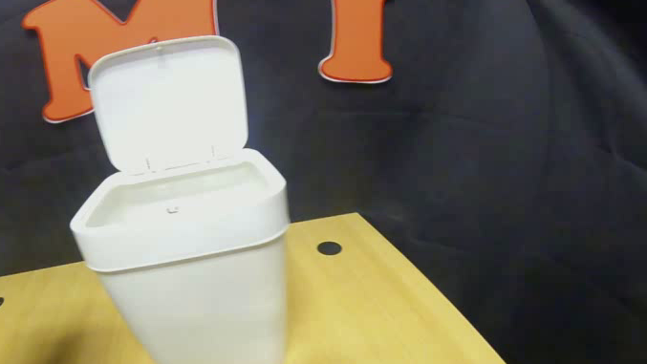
[request] i need the depth for the wooden desk at [383, 321]
[reply] Close to 418 mm.
[request] Give the 3D distance separating the wooden desk at [383, 321] and point [250, 264].
[reply] approx 282 mm
[request] So how far away from us is point [233, 113] in this picture?
[reply] Depth: 376 mm.
[request] Range to point [58, 327]?
[reply] 327 mm or so.
